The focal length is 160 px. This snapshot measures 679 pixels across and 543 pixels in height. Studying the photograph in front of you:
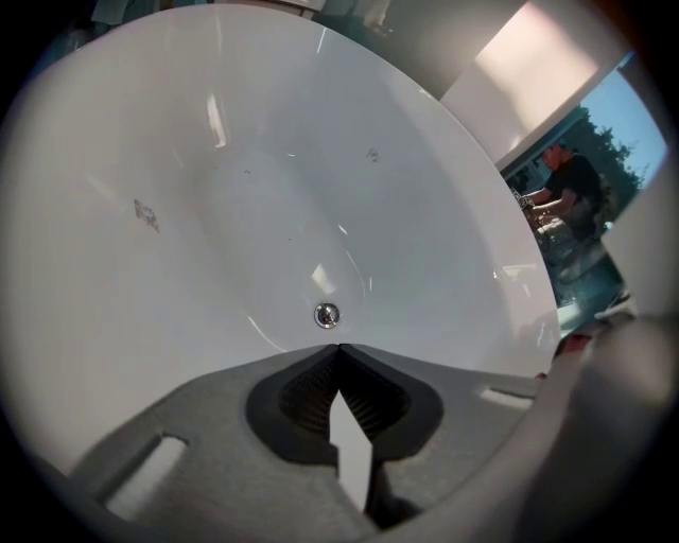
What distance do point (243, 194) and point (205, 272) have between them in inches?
10.43

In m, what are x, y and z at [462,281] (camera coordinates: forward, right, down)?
(0.309, 0.276, 0.028)

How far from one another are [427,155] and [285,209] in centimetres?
41.4

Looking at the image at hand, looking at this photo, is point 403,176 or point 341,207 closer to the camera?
point 403,176

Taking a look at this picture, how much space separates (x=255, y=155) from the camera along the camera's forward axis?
47.8 centimetres

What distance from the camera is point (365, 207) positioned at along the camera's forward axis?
0.437 m

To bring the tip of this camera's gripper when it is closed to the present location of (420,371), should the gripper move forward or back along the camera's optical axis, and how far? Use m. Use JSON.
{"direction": "back", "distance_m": 0.045}

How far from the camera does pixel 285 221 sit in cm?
45.8

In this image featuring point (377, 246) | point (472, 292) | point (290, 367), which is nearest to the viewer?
point (290, 367)

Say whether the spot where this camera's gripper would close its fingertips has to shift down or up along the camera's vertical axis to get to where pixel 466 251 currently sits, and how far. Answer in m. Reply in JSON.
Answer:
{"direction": "up", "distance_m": 0.091}

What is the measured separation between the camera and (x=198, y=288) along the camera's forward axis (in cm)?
32.6

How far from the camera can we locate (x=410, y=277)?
395 millimetres

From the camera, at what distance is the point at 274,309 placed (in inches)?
14.98

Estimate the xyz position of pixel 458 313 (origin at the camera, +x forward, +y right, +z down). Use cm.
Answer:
(31.6, 27.8, 10.3)

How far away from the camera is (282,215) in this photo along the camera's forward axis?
459 mm

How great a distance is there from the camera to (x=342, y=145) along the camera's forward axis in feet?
1.366

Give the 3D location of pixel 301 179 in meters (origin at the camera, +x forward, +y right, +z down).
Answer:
(0.505, -0.131, -0.312)

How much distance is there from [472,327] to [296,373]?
1.354 feet

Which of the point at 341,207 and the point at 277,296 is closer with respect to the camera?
the point at 277,296

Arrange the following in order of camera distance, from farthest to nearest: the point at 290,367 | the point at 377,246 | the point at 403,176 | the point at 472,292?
the point at 377,246, the point at 403,176, the point at 472,292, the point at 290,367

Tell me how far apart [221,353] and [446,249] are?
58.7cm

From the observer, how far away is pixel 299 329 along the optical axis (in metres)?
0.386

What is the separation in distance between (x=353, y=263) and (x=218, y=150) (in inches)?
25.19

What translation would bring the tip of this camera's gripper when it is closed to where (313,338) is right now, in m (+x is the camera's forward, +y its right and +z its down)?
(0.279, -0.075, 0.125)

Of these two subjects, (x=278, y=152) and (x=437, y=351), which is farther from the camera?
(x=278, y=152)

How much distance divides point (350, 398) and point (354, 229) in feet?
1.425

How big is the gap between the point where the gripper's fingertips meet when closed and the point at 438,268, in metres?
0.331
